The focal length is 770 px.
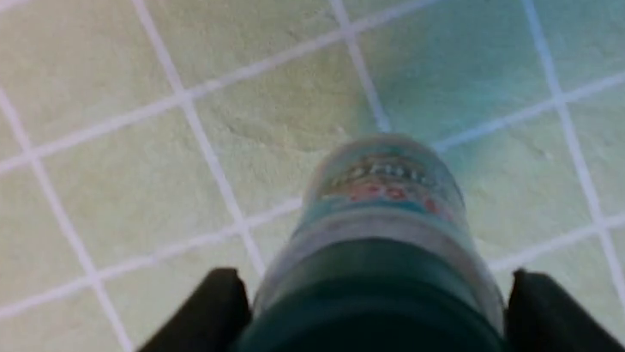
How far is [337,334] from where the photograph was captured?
0.084 meters

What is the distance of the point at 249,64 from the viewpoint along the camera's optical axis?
0.210 metres

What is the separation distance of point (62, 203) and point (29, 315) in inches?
1.43

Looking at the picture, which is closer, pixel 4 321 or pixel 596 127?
pixel 596 127

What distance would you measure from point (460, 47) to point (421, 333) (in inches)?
5.37

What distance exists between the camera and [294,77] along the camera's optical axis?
8.30 inches

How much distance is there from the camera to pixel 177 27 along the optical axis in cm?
20.9

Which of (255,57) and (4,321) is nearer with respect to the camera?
(255,57)

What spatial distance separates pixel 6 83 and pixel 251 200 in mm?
73

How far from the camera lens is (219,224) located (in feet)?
0.735

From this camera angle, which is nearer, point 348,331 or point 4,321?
point 348,331

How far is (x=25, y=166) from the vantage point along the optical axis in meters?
0.223

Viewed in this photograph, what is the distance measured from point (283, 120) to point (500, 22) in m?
0.065

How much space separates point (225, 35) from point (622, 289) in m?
0.135

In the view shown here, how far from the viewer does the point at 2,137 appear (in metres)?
0.221

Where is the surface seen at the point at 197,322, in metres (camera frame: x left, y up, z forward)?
(0.014, -0.018, 0.099)

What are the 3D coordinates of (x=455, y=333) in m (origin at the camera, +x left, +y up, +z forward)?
(-0.015, -0.017, 0.083)

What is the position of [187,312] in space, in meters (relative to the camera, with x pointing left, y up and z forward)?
(0.016, -0.017, 0.102)

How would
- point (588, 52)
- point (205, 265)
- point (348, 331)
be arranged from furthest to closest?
point (205, 265)
point (588, 52)
point (348, 331)

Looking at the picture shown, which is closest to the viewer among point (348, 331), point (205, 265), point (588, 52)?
point (348, 331)

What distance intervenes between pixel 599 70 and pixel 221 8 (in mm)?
104

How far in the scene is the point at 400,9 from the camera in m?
0.204

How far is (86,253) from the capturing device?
229 millimetres
